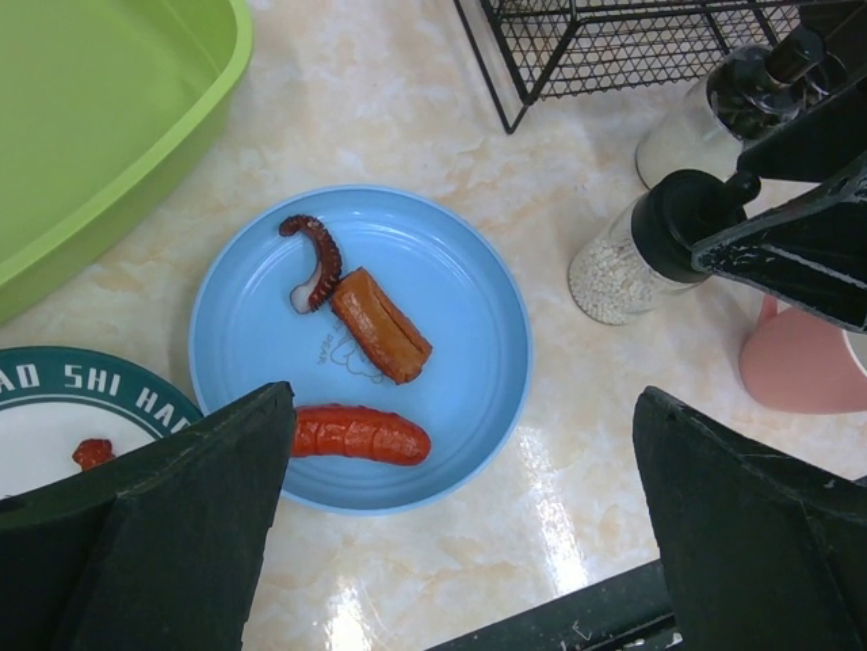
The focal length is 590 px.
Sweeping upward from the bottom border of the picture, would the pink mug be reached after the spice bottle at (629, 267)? no
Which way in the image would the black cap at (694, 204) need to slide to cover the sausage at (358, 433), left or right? left
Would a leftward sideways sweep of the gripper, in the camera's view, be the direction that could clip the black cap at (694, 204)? no
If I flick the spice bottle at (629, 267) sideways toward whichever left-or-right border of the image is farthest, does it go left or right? left
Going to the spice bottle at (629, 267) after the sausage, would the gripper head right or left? right
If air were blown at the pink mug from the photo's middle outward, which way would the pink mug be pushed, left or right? right
